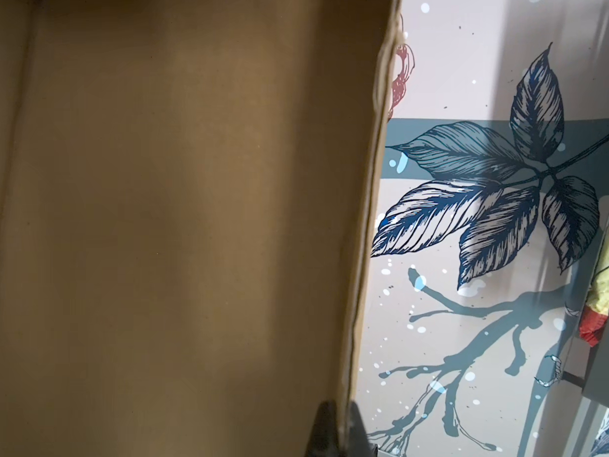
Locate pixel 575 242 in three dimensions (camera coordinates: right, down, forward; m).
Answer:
(0.376, 0.019, 0.426)

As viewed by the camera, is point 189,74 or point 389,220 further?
point 389,220

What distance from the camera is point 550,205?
1.400 feet

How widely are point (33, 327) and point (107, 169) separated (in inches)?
2.74

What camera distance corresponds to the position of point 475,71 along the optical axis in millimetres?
414

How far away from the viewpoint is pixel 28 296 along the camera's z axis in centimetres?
15.4

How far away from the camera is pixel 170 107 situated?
138mm

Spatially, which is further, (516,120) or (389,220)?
(389,220)

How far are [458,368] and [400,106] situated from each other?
0.431m

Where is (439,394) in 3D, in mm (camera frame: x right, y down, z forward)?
(254, 290, 603)

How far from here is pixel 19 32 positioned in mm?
150

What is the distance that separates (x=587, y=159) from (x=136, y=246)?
0.503 meters

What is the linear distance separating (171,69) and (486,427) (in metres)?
0.710

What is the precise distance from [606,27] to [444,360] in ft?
1.643

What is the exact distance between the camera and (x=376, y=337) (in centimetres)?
62.1

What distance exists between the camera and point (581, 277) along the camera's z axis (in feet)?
1.432

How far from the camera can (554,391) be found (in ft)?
1.655

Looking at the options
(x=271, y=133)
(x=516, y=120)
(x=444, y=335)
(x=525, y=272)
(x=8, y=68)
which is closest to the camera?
(x=271, y=133)

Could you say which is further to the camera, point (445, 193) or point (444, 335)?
point (444, 335)

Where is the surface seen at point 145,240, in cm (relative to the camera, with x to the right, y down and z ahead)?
(-6.4, 0.5, 14.5)

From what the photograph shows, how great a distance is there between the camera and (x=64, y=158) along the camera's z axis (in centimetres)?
15.2

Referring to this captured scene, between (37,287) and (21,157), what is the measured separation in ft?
0.170

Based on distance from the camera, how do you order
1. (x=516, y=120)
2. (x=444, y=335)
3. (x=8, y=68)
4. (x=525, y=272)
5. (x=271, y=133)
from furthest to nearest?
(x=444, y=335) → (x=525, y=272) → (x=516, y=120) → (x=8, y=68) → (x=271, y=133)
